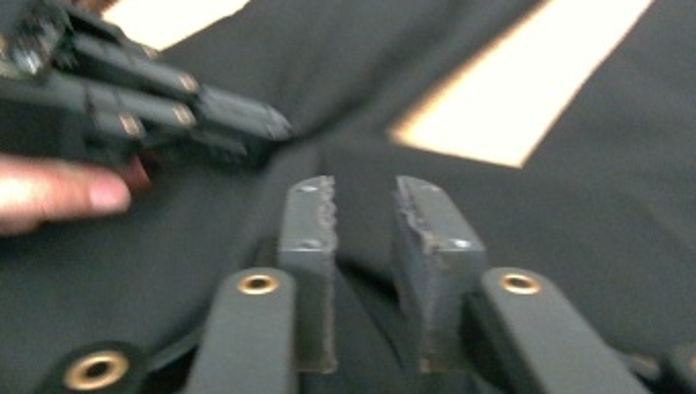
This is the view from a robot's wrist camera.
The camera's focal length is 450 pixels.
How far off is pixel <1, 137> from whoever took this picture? 13.7 cm
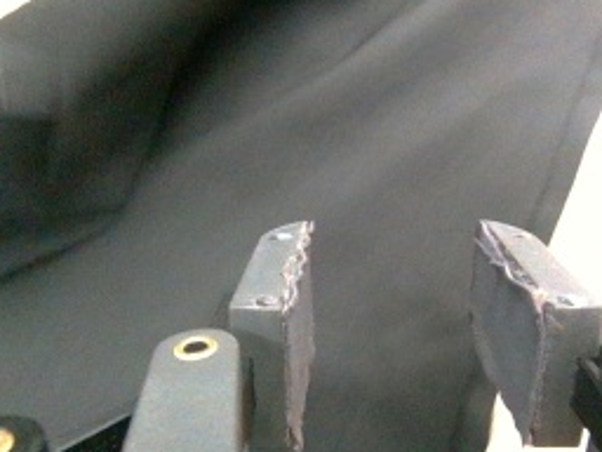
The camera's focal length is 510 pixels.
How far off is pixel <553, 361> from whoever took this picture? 6.7 cm
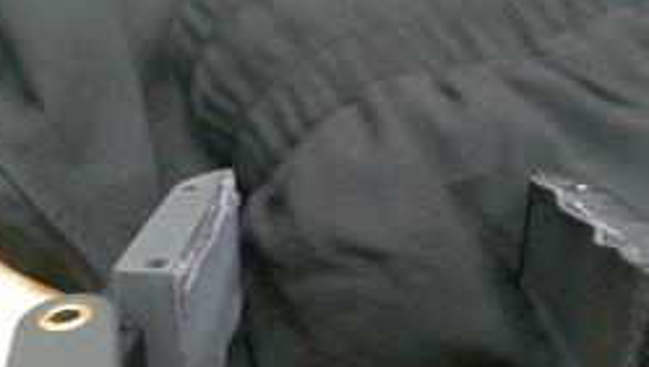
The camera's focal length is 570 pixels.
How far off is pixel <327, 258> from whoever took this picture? 11.3 cm
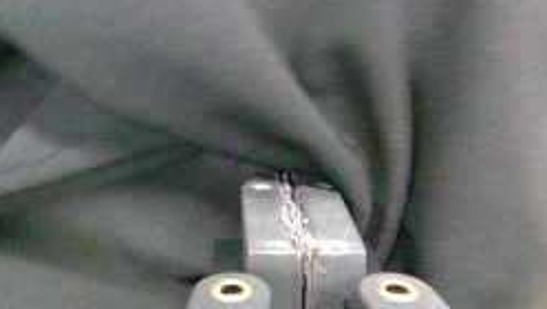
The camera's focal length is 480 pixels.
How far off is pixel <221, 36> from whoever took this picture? 9.5 cm
